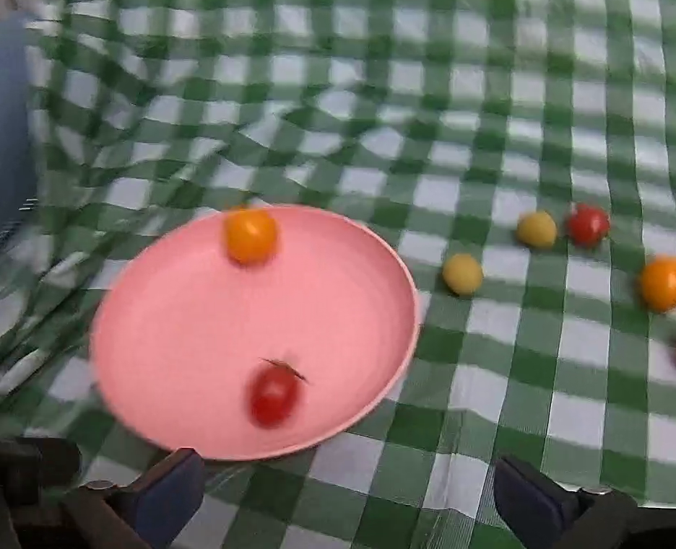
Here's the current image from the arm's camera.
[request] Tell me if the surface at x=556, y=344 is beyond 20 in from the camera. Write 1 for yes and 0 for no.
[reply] 0
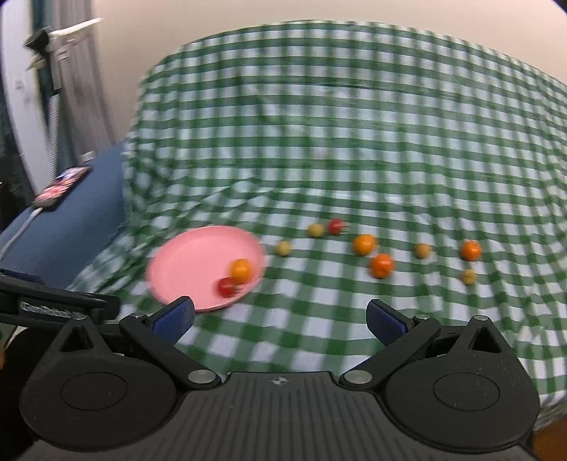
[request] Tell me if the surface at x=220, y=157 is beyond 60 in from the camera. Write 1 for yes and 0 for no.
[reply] 0
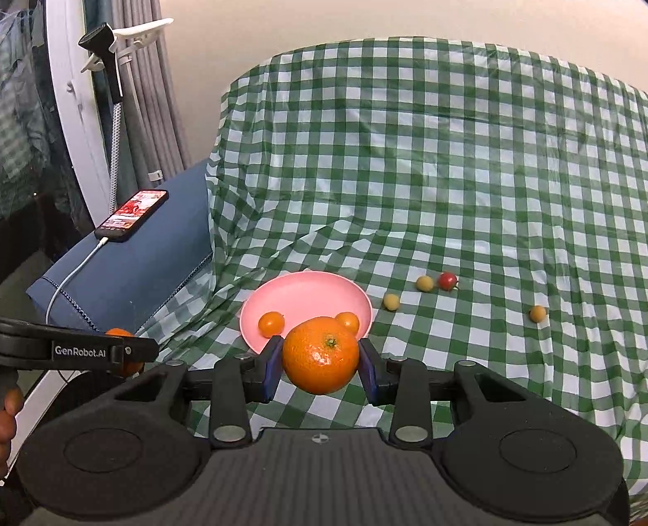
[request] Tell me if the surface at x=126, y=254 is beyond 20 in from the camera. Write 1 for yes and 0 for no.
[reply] 0
